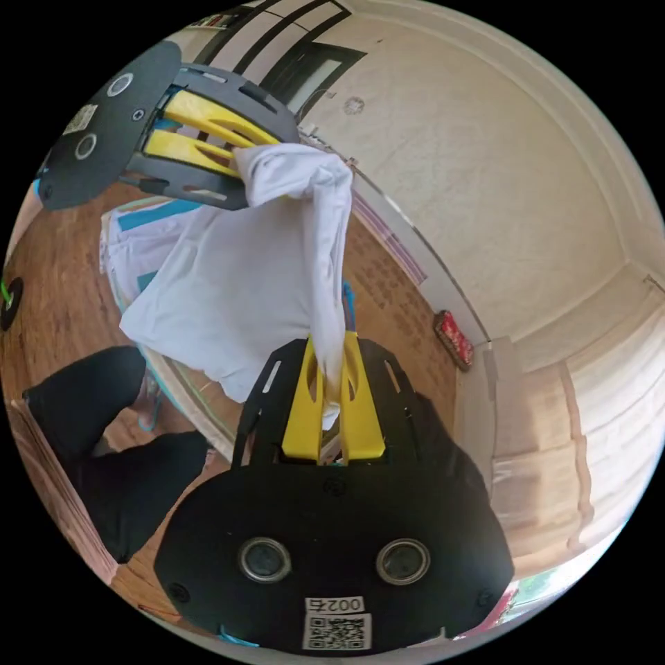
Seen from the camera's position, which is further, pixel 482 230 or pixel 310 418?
pixel 482 230

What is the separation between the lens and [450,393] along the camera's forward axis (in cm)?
132.4

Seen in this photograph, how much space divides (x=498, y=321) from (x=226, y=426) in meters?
2.373

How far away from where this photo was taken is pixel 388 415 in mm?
70

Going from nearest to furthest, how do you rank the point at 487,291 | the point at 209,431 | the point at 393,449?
1. the point at 393,449
2. the point at 209,431
3. the point at 487,291

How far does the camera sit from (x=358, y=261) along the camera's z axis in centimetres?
127.2

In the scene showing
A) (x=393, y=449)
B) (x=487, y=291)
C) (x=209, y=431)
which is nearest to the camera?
(x=393, y=449)

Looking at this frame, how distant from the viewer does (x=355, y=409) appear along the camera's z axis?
74 mm

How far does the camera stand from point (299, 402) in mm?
75

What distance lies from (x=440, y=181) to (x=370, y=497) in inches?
84.61

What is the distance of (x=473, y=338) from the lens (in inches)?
72.30

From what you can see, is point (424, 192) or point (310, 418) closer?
point (310, 418)

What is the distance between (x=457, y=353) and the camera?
1602mm

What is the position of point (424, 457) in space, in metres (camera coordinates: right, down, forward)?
(0.031, 0.042, 0.055)

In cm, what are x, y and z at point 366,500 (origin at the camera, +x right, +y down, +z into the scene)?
(0.9, 4.4, 4.1)

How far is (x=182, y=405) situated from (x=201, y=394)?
54mm

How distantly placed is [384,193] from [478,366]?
1941 mm

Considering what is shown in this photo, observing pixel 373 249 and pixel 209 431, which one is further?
pixel 373 249

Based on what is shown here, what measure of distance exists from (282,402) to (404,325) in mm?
1318

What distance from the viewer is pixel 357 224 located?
5.403ft

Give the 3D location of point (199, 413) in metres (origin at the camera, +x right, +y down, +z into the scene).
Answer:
(-0.316, 0.181, 0.369)

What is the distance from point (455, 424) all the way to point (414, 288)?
129.2 cm

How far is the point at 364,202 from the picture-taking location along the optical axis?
1.698 meters
